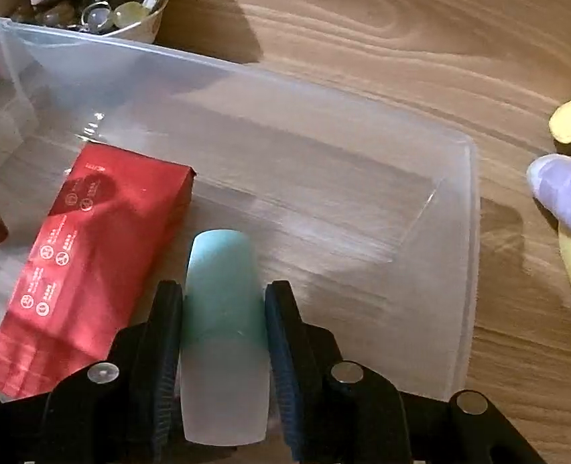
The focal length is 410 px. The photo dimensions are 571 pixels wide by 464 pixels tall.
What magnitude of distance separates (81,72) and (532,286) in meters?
0.274

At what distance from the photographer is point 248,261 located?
13.0 cm

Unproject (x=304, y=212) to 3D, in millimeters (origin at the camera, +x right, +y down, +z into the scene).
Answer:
(10, -10, 213)

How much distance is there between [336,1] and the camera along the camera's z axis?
0.792 feet

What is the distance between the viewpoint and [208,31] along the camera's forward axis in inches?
11.16

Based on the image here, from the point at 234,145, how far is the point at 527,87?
21.0cm

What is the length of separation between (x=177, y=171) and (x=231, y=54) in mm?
157

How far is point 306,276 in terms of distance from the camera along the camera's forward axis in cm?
19.5

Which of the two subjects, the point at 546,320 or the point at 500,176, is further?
the point at 500,176

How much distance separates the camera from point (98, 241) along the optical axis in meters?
0.165

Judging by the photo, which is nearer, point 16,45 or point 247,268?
point 247,268

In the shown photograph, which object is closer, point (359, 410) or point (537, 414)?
point (359, 410)

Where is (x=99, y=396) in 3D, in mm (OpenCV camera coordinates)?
(-34, 32, 68)

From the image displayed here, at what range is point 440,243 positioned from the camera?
15.2 centimetres

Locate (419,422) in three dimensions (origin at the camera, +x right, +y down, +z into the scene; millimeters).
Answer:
(29, 39, 76)

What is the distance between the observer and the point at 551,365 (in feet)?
0.590

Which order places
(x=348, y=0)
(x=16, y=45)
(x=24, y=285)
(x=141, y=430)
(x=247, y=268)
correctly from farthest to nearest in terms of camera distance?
(x=348, y=0) > (x=16, y=45) > (x=24, y=285) > (x=247, y=268) > (x=141, y=430)

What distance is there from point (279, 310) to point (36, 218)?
158 millimetres

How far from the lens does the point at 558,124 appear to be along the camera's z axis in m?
0.234

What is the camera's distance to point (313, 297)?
190 millimetres

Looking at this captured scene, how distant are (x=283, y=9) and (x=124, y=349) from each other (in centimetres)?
25.0

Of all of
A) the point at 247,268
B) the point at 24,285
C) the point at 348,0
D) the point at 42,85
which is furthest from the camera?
the point at 348,0

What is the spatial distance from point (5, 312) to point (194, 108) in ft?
0.439
